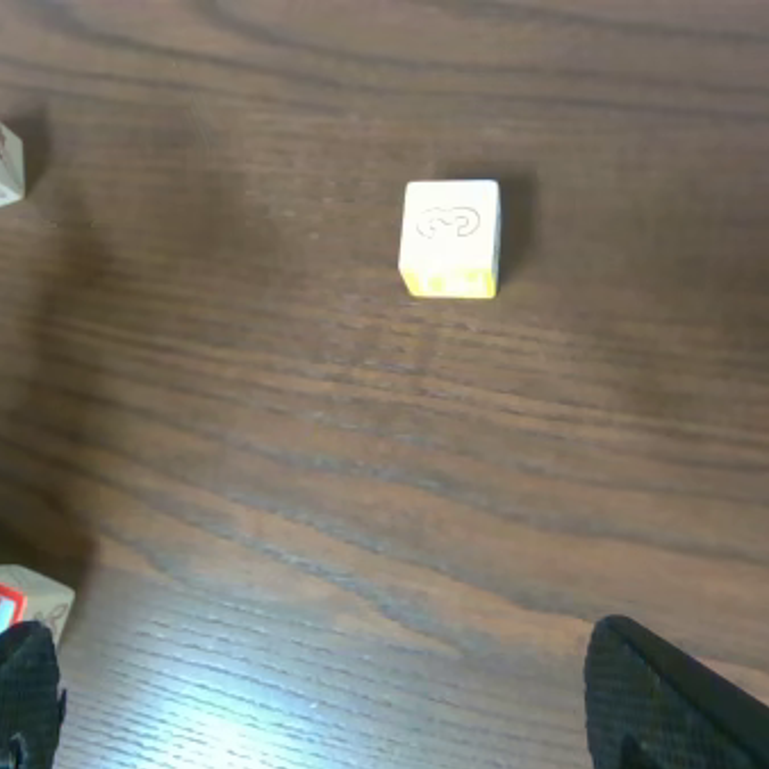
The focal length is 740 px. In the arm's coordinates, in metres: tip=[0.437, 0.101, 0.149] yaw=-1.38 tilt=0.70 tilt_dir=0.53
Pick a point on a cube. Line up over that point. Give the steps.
Cube: pixel (451, 205)
Spot straight below the gripper: (443, 614)
Gap right in the image ≈ 0.011 m
Gap up in the image ≈ 0.128 m
Image right, in the arm's axes = (cos(yaw), sin(yaw)) = (cos(-1.38), sin(-1.38)) = (0.190, -0.982)
Image up, in the arm's axes = (-sin(yaw), cos(yaw)) = (0.982, 0.190)
Move = gap right * image right + gap up * image up = 0.011 * (0.190, -0.982) + 0.128 * (0.982, 0.190) = (0.128, 0.014) m
Target = tip + move = (0.437, 0.101) + (0.128, 0.014) = (0.565, 0.115) m
Distance to move = sqrt(0.128^2 + 0.014^2) = 0.129 m
Lined up before the move (within 0.02 m)? 0.129 >= 0.02, so no
